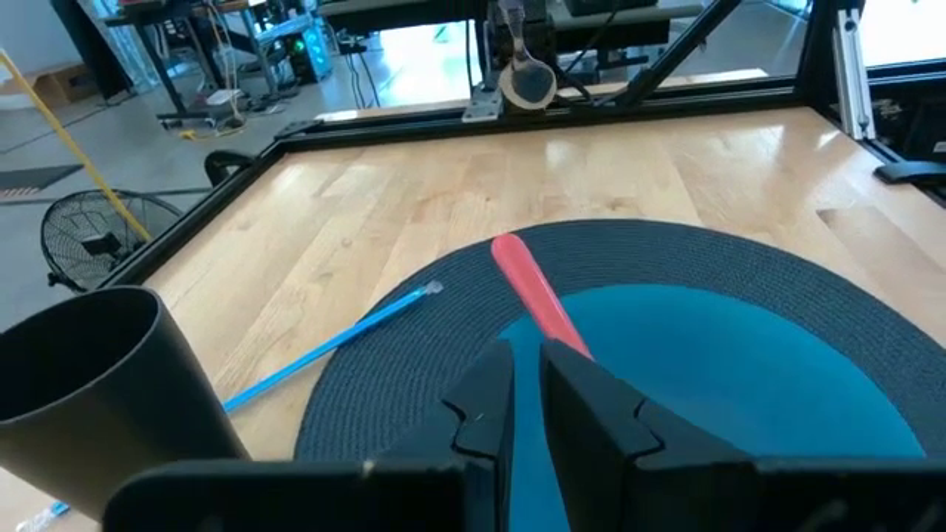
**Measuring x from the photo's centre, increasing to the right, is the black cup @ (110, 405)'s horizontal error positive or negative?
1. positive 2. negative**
2

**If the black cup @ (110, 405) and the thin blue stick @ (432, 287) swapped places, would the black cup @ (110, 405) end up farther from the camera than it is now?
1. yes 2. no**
1

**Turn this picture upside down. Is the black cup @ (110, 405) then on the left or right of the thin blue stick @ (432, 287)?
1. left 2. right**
2

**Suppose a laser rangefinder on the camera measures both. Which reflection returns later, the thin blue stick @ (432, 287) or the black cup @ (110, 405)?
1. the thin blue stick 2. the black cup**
1

